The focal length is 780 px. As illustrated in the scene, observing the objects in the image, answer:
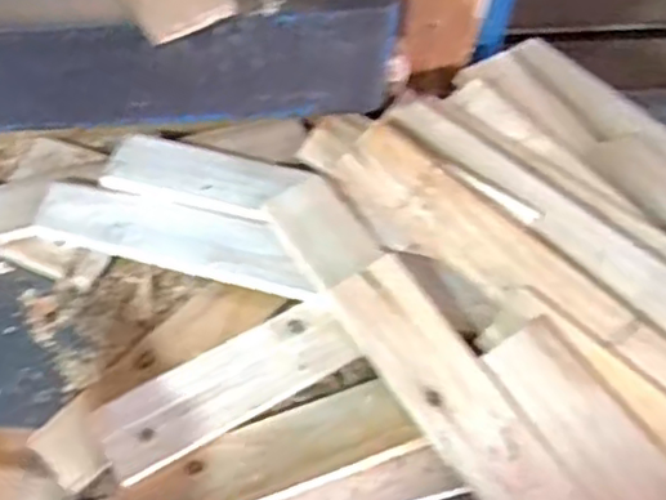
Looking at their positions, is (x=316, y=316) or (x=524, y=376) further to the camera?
(x=316, y=316)

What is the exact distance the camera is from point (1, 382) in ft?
2.274

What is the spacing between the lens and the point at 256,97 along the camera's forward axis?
2.243ft

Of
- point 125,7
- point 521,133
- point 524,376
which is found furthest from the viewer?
point 521,133

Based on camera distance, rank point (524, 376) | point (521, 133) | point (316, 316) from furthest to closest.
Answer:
point (521, 133) > point (316, 316) > point (524, 376)

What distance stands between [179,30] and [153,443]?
0.336m

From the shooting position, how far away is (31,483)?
0.477 m

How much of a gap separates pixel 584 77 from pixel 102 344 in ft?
1.928

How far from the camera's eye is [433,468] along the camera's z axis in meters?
0.673

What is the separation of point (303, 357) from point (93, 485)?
0.212 meters

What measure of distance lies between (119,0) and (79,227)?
225 millimetres

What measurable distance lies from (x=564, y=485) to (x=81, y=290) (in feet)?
1.494

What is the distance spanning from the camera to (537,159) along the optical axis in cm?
80.3

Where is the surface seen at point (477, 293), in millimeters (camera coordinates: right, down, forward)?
(125, 38, 728)

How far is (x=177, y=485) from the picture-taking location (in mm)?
628

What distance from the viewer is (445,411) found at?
2.136 ft

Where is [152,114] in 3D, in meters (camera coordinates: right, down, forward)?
(-0.164, -0.123, 0.688)

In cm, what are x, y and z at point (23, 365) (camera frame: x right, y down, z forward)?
(-29.2, 11.0, 70.7)

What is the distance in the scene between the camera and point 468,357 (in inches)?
26.23

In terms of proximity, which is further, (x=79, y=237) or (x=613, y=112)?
(x=613, y=112)

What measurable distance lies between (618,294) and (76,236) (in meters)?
0.484

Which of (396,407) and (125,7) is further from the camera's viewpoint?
(396,407)

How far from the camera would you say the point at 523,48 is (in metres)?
0.914
